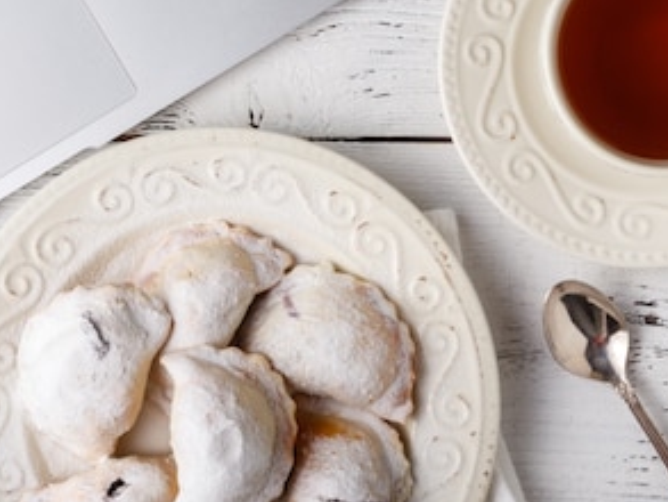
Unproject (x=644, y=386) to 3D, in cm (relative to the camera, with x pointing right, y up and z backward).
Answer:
(20, -9, -89)

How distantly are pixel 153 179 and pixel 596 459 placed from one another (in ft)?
1.11

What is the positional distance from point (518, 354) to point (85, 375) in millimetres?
282

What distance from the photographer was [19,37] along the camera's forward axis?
0.82 metres

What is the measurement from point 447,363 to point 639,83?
0.66ft

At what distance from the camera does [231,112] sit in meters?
0.87

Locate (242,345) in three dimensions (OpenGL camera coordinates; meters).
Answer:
(-0.06, -0.06, -0.83)

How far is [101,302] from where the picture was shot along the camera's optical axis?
2.59 feet

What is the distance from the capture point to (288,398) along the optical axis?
2.66 feet

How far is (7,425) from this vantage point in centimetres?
81

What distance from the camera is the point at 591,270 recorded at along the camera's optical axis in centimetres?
88

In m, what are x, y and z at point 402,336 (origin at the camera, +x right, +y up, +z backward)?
(0.04, -0.05, -0.82)

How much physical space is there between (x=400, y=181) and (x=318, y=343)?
136 mm

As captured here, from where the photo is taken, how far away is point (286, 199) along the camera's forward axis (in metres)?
0.83

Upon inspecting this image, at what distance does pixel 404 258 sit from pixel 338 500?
152 millimetres

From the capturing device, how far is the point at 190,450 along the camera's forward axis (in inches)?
30.5

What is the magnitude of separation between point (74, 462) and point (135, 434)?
1.6 inches

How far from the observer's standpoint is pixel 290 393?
82cm
